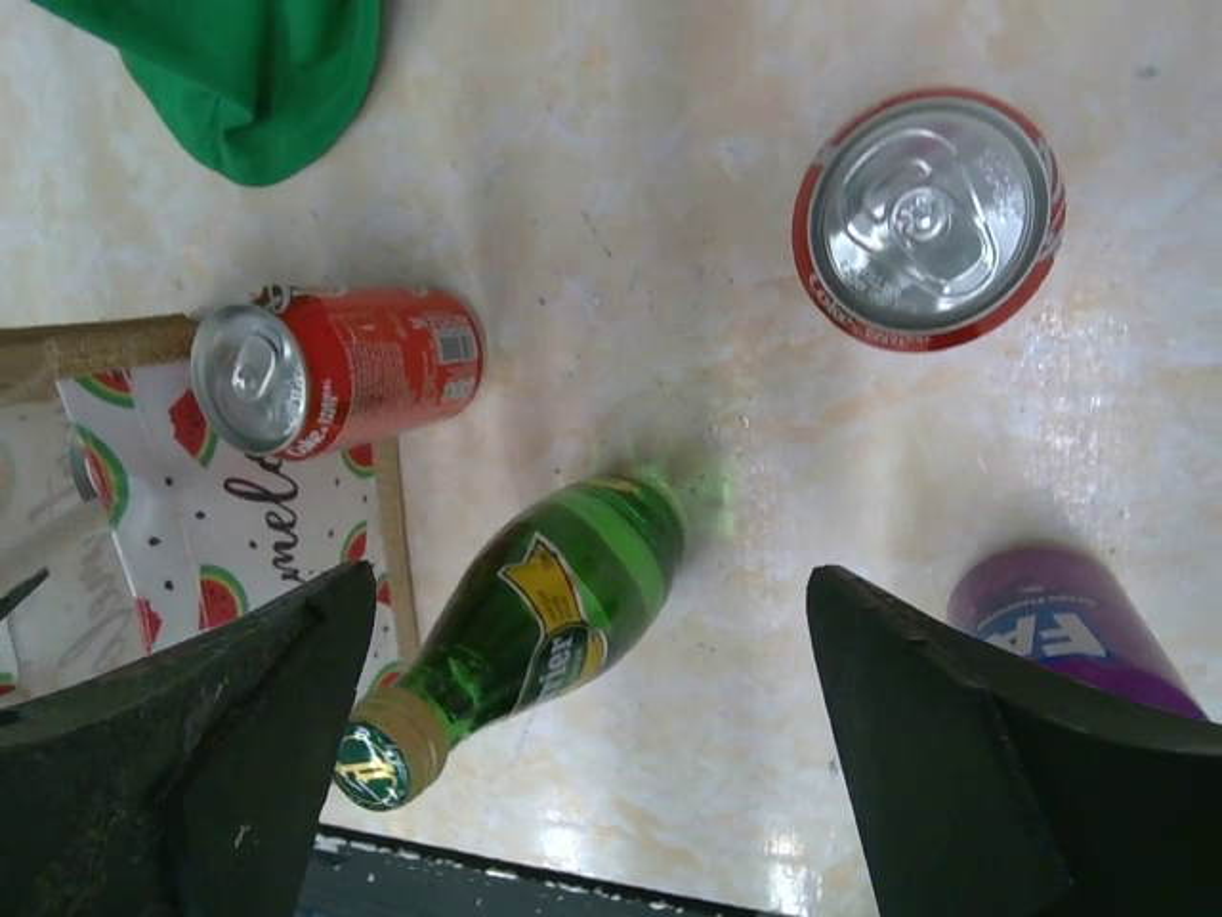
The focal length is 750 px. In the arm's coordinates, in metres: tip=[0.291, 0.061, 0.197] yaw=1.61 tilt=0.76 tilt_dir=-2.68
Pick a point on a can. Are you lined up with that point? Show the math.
Can: pixel (930, 201)
Going straight down, the gripper lands at: (757, 435)
Error right in the image ≈ 0.058 m
Error up in the image ≈ 0.077 m
Image right, in the arm's axes = (cos(yaw), sin(yaw)) = (cos(1.61), sin(1.61)) = (-0.039, 0.999)
Image up, in the arm's axes = (-sin(yaw), cos(yaw)) = (-0.999, -0.039)
Move = error right × image right + error up × image up = 0.058 × (-0.039, 0.999) + 0.077 × (-0.999, -0.039) = (-0.079, 0.055) m
New position = tip + move = (0.291, 0.061) + (-0.079, 0.055) = (0.212, 0.116) m
Distance to move = √((-0.079)² + 0.055²) = 0.096 m
Lined up (within 0.02 m)? 0.096 ≥ 0.02, so no
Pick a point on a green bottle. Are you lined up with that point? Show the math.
Green bottle: pixel (562, 593)
Going straight down, the gripper lands at: (757, 435)
Error right in the image ≈ -0.043 m
Error up in the image ≈ -0.038 m
Image right, in the arm's axes = (cos(yaw), sin(yaw)) = (cos(1.61), sin(1.61)) = (-0.039, 0.999)
Image up, in the arm's axes = (-sin(yaw), cos(yaw)) = (-0.999, -0.039)
Move = error right × image right + error up × image up = -0.043 × (-0.039, 0.999) + (-0.038) × (-0.999, -0.039) = (0.040, -0.041) m
New position = tip + move = (0.291, 0.061) + (0.040, -0.041) = (0.331, 0.020) m
Distance to move = √(0.040² + (-0.041)²) = 0.057 m
Lined up (within 0.02 m)? 0.057 ≥ 0.02, so no
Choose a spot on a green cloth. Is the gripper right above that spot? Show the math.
Green cloth: pixel (256, 85)
Going straight down, the gripper lands at: (757, 435)
Error right in the image ≈ -0.229 m
Error up in the image ≈ 0.154 m
Image right, in the arm's axes = (cos(yaw), sin(yaw)) = (cos(1.61), sin(1.61)) = (-0.039, 0.999)
Image up, in the arm's axes = (-sin(yaw), cos(yaw)) = (-0.999, -0.039)
Move = error right × image right + error up × image up = -0.229 × (-0.039, 0.999) + 0.154 × (-0.999, -0.039) = (-0.145, -0.235) m
New position = tip + move = (0.291, 0.061) + (-0.145, -0.235) = (0.146, -0.174) m
Distance to move = √((-0.145)² + (-0.235)²) = 0.276 m
Lined up (within 0.02 m)? 0.276 ≥ 0.02, so no
